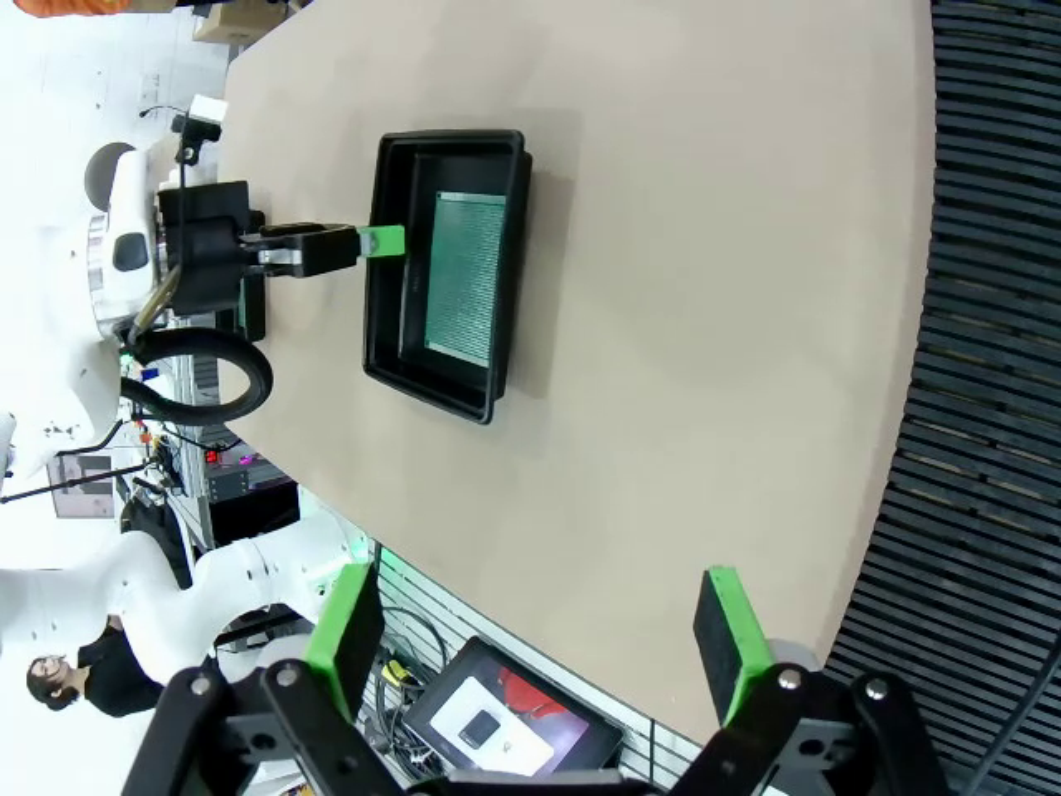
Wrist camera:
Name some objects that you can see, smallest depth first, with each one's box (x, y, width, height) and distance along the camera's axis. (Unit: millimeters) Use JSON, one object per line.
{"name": "green mesh sheet", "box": [424, 192, 82, 174], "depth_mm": 405}
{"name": "black plastic tray", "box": [363, 131, 169, 294], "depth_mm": 440}

